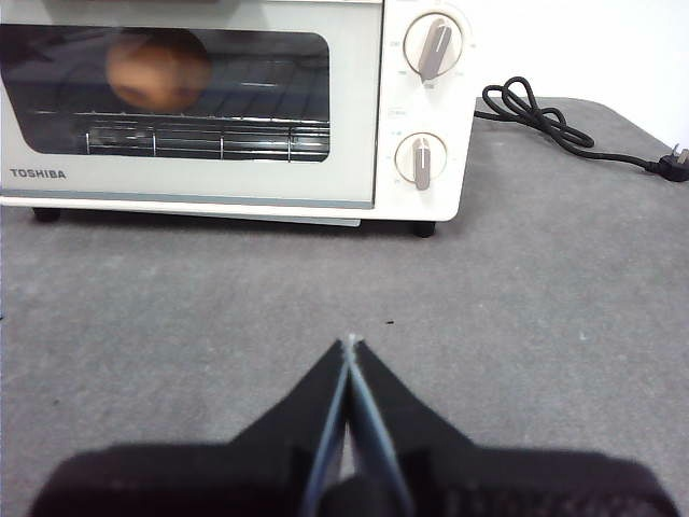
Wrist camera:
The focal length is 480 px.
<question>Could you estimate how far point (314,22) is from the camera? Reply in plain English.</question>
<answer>From the viewpoint of this photo, point (314,22) is 30.3cm away.</answer>
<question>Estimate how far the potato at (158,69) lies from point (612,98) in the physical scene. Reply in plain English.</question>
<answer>The segment joining point (612,98) and the potato at (158,69) has a length of 69.7cm.</answer>
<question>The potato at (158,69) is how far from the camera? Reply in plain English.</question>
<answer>From where the picture was taken, the potato at (158,69) is about 32.6cm away.</answer>
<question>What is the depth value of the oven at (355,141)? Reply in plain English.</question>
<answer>The oven at (355,141) is at a depth of 34.7cm.</answer>
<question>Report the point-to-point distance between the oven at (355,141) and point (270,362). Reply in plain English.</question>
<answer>The vector from the oven at (355,141) to point (270,362) has a length of 16.5cm.</answer>
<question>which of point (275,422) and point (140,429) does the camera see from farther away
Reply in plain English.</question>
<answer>From the camera's viewpoint, the farther of point (275,422) and point (140,429) is point (140,429).</answer>
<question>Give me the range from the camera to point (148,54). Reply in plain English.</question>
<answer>In this image, the depth of point (148,54) is roughly 32.0cm.</answer>
